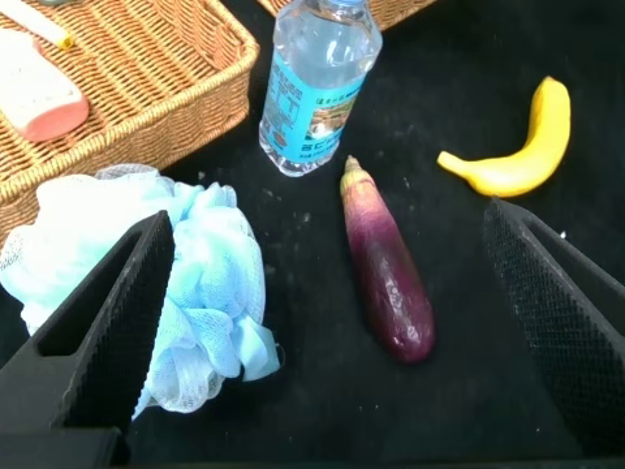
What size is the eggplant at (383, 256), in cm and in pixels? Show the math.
True size ≈ 16.7 cm
Endpoints: (356, 159), (414, 362)
Apparent size = sqrt((414 - 356)^2 + (362 - 159)^2) = 211 px
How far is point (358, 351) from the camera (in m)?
0.297
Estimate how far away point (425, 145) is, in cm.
39.3
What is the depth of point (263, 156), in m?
0.355
